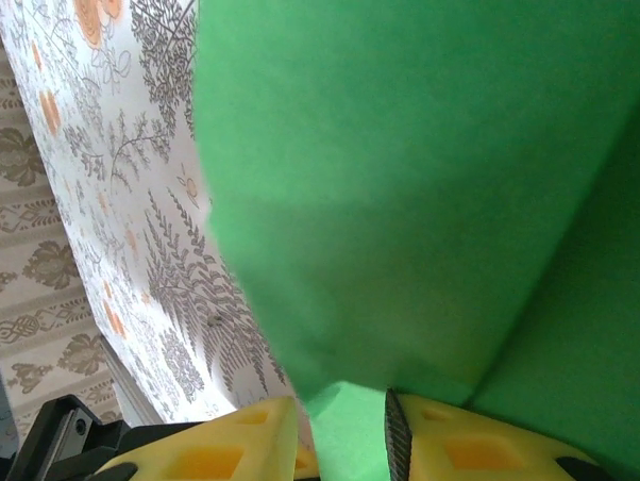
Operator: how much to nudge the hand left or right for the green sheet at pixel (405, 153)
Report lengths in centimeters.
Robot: 1.1 cm to the right
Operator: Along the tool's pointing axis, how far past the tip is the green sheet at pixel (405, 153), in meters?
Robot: 0.005 m
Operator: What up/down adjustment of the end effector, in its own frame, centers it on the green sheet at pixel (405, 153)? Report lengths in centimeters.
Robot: 5.7 cm up
